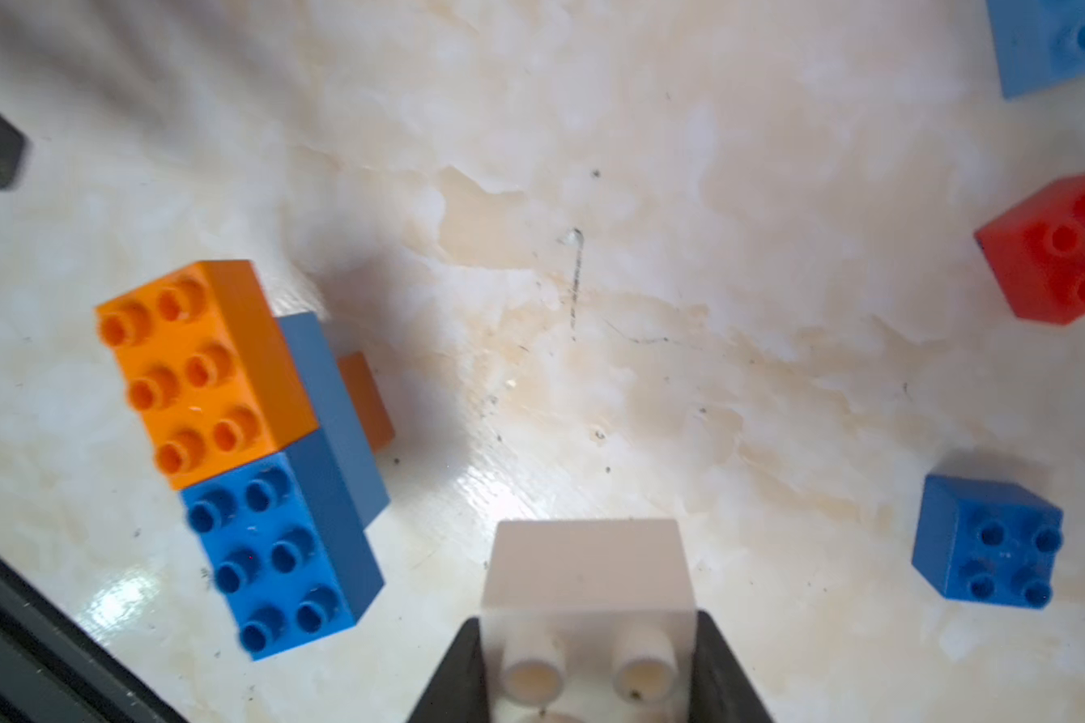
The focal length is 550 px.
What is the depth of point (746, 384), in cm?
18.6
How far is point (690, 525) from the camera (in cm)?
19.3
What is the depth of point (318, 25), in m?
0.180
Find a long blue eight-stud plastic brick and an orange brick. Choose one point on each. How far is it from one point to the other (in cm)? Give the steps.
Long blue eight-stud plastic brick: at (271, 516), depth ≈ 14.1 cm
Orange brick: at (217, 394), depth ≈ 13.7 cm
Offset in the image plane ≈ 3.2 cm
Depth offset = 14.1 - 13.7 = 0.4 cm
Distance = sqrt(offset in the image plane^2 + depth offset^2) = sqrt(3.2^2 + 0.4^2) = 3.2 cm
